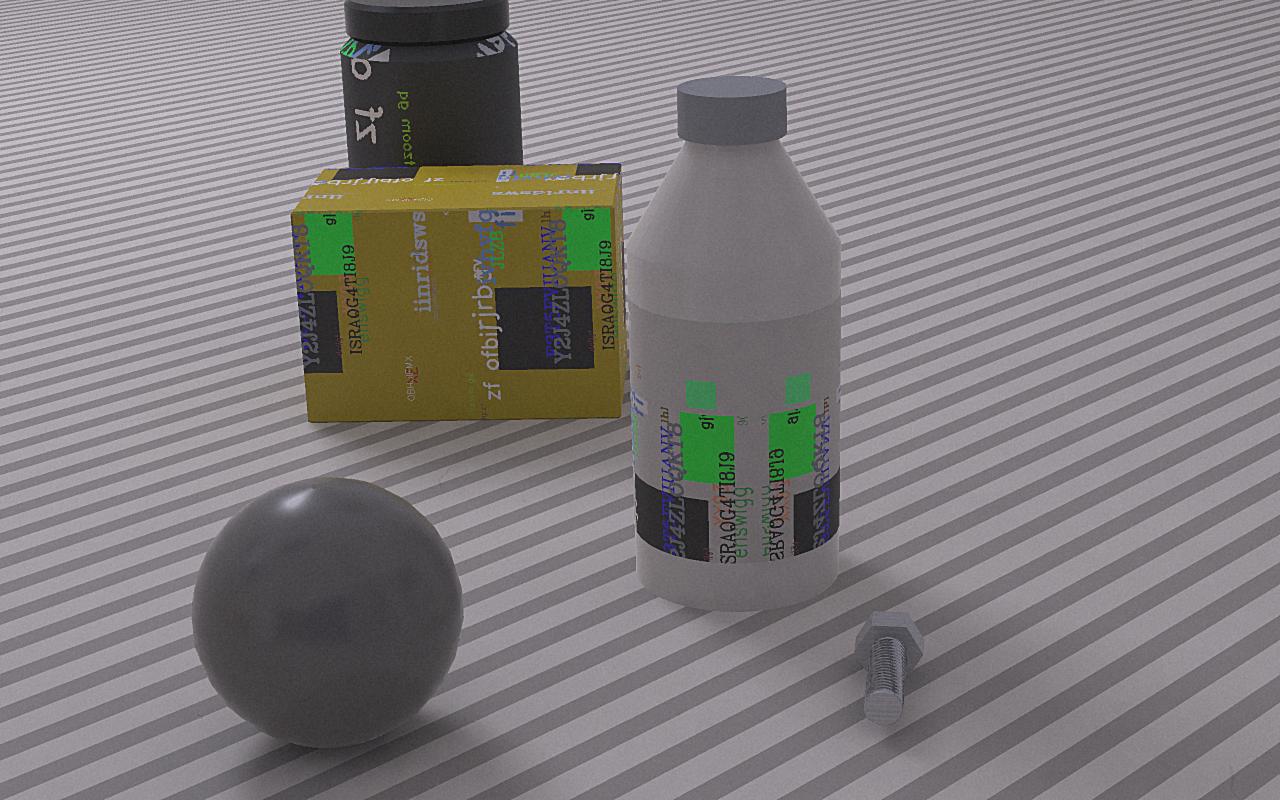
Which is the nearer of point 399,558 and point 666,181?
point 399,558

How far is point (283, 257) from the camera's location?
3.117ft

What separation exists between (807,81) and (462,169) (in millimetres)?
580

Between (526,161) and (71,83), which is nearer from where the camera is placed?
(526,161)

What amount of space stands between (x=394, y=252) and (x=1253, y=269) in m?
0.389

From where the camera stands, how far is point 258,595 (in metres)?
0.484

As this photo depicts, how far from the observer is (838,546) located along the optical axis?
60.4cm

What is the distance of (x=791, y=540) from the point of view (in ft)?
1.907

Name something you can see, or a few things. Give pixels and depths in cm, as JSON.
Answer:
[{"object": "box", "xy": [462, 293], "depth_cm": 72.2}, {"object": "bolt", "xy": [887, 662], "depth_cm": 52.6}]

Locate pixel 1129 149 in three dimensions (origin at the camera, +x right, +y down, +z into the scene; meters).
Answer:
(0.262, -0.134, 1.108)

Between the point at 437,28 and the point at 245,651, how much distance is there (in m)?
0.355

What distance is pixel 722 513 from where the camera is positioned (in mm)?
575

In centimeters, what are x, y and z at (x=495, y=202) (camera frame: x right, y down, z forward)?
(-5.0, -6.9, 71.8)

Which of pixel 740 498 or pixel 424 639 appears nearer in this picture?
pixel 424 639

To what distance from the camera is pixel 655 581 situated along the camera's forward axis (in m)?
0.595

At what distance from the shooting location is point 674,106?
49.08 inches

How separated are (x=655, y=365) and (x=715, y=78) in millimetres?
82

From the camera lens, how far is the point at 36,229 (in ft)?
3.314
